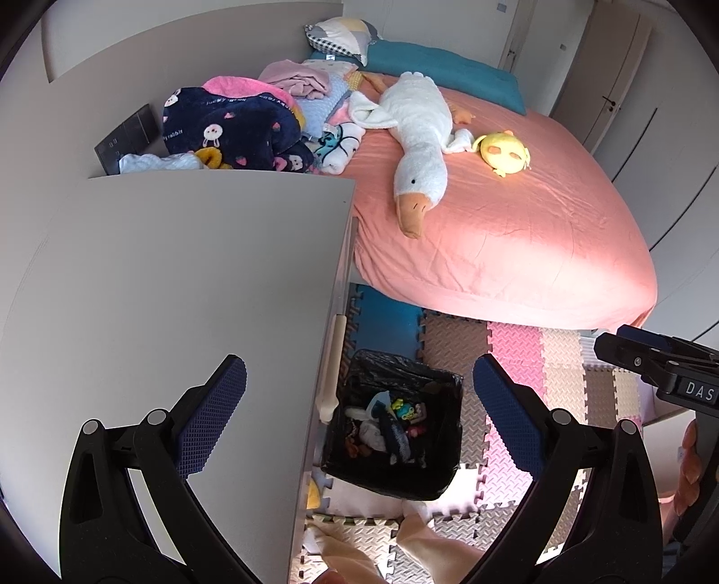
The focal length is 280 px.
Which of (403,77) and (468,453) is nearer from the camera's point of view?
(468,453)

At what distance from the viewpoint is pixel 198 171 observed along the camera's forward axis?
283mm

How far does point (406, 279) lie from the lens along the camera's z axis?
864 millimetres

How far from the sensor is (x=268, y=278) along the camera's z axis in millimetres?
216

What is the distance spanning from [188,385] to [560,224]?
1.057 meters

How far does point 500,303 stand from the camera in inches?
35.91

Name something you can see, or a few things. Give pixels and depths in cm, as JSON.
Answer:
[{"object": "foam floor mats", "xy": [516, 359], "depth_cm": 97.9}, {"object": "bed", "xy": [516, 234], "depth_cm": 71.8}, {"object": "round chick plush", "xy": [503, 150], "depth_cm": 79.8}, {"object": "lined bin", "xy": [396, 431], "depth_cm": 73.8}, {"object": "goose plush", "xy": [422, 139], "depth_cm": 71.7}, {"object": "worktop", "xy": [179, 292], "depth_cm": 19.9}]

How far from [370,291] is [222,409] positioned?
1.009 meters

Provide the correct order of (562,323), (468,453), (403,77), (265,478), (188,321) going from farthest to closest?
(562,323), (403,77), (468,453), (188,321), (265,478)

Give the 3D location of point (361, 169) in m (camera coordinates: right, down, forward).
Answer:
(0.000, -0.327, 0.727)

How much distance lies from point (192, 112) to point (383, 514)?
1.183 meters

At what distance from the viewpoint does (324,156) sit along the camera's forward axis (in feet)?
2.170

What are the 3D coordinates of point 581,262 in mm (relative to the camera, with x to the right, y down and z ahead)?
(757, -83, 731)

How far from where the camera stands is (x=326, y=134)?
69.5 cm

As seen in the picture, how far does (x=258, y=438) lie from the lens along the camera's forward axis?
15.4 centimetres

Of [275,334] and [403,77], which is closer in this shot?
[275,334]

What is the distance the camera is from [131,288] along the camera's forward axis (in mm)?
194

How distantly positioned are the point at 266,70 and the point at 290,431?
0.958 meters
